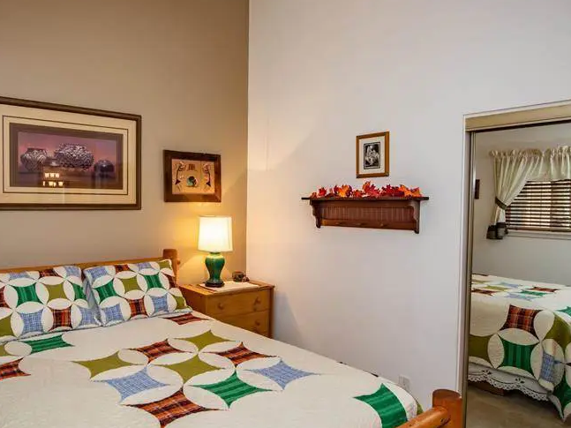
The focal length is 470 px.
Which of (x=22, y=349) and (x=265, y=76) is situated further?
(x=265, y=76)

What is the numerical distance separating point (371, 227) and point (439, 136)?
0.69 m

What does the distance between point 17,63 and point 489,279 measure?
10.1 ft

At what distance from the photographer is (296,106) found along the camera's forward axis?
3773 mm

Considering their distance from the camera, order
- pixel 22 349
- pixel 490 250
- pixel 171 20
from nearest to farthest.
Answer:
pixel 22 349, pixel 490 250, pixel 171 20

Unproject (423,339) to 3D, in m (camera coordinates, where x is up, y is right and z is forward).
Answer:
(-0.77, 0.80, 3.07)

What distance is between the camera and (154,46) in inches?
136

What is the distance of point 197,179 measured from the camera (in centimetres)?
376

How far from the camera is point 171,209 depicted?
11.9 ft

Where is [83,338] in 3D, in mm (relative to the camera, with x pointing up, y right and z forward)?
(-662, -1078, 2340)

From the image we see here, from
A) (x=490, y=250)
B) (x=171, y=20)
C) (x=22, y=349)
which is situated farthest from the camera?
(x=171, y=20)

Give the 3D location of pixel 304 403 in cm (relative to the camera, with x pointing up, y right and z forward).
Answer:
(-70, 5, 176)

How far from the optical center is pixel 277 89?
392cm

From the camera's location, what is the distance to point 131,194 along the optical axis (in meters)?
3.33

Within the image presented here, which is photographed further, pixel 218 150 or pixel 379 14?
pixel 218 150

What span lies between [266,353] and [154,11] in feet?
8.69

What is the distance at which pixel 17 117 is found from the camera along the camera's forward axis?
2712 mm

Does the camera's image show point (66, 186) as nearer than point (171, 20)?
Yes

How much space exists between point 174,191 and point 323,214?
1145 mm

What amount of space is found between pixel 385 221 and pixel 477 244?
540 mm

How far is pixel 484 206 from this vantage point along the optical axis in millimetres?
2858

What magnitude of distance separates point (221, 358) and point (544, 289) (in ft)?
5.56

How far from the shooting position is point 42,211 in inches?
113
